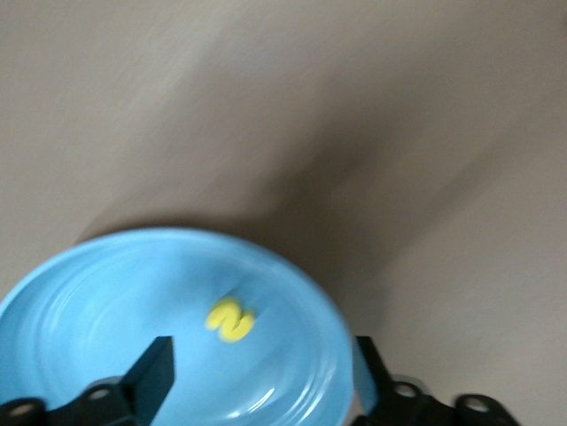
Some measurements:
The camera is separated from the blue plate at 83,315 by 19.1 cm.
In the photo, the blue plate at 83,315 is found to the left of the gripper.
The vertical component of the blue plate at 83,315's offset from the gripper axis, in the wrist image, is 0.5 cm up.
